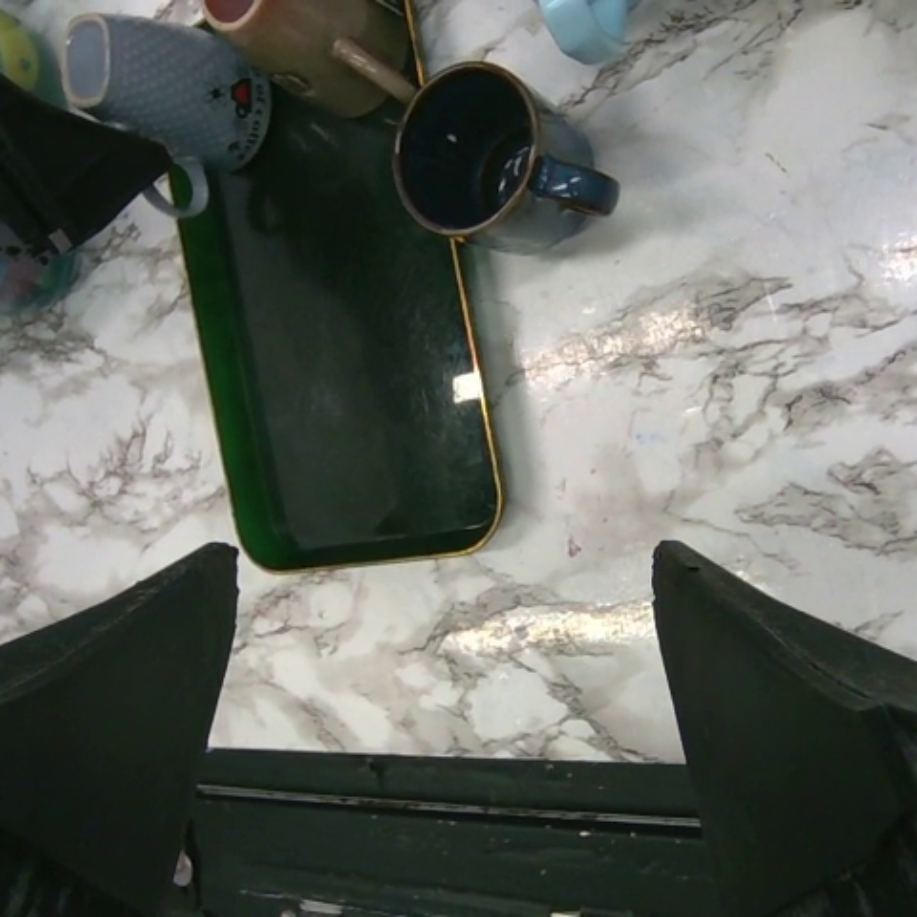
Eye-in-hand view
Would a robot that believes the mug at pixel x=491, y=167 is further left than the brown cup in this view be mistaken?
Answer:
Yes
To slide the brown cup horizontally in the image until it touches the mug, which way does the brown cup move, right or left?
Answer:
Right
